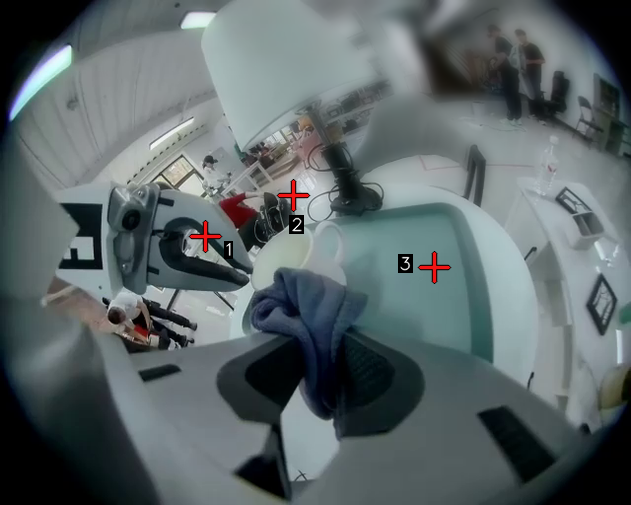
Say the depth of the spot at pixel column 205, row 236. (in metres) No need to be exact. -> 0.1 m.
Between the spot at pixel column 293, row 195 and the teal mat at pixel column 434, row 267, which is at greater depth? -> It's the spot at pixel column 293, row 195.
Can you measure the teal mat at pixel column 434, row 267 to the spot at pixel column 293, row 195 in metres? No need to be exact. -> ~2.4 m
